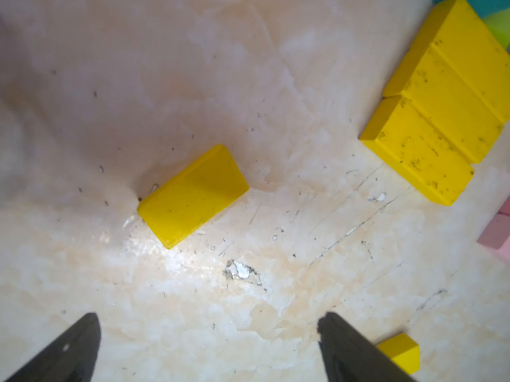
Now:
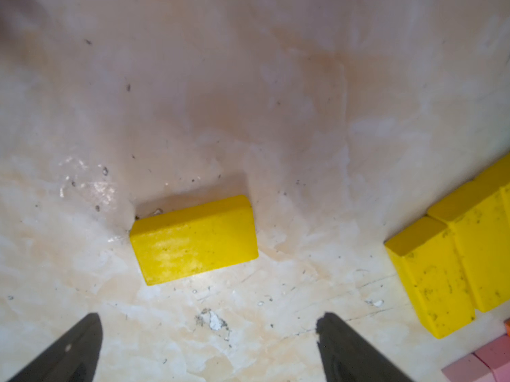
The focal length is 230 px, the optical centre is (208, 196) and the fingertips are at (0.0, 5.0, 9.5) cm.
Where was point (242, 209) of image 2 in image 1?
[219, 150]
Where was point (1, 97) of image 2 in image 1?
[5, 141]
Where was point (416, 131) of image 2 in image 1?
[337, 31]
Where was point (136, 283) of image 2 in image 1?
[161, 258]
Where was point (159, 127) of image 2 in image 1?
[130, 115]
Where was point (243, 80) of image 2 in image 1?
[179, 51]
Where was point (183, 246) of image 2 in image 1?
[183, 202]
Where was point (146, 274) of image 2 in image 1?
[163, 239]
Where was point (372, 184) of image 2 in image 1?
[322, 90]
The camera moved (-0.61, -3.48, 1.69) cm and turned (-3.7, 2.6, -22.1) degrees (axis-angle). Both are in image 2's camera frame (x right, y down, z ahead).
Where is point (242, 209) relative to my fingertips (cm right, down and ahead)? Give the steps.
Same point in image 1: (219, 150)
Lens distortion: small
Without the rotation = (219, 150) rotated by (3.7, -2.6, 22.1) degrees = (228, 141)
Parallax in y = 141 - 209 = -68 px
Pixels from centre = 141 - 196 = -55 px
Depth = (focal length * move down - pixels from centre * move ahead) / parallax = (230 * (-3.48) - (-55) * 1.69) / (-68) = (-800.4 - (-92.95)) / (-68) = -707.45 / (-68) = 10.4 cm
Right of the camera = (x - centre x) * depth / focal length = (242 - 208) * 10.4 / 230 = 1.5 cm
Down from the camera = (y - centre y) * depth / focal length = (209 - 196) * 10.4 / 230 = 0.6 cm
From the fingertips = (right, down, depth) - fingertips = (1.5, 0.6, 10.4) - (0.0, 5.0, 9.5) = (1.5, -4.4, 0.9) cm
Would the fingertips close on that exact spot? no
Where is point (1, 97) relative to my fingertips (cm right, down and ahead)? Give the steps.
Same point in image 1: (5, 141)
Lens distortion: small
Without the rotation = (5, 141) rotated by (3.7, -2.6, 22.1) degrees = (21, 43)
Parallax in y = 43 - 97 = -54 px
Pixels from centre = 43 - 196 = -153 px
Depth = (focal length * move down - pixels from centre * move ahead) / parallax = (230 * (-3.48) - (-153) * 1.69) / (-54) = (-800.4 - (-258.57)) / (-54) = -541.83 / (-54) = 10.0 cm
Right of the camera ~ -9.0 cm
Down from the camera ~ -4.1 cm
From the fingertips = (right, down, depth) - fingertips = (-9.0, -4.1, 10.0) - (0.0, 5.0, 9.5) = (-9.0, -9.1, 0.5) cm
Would the fingertips close on that exact spot? no
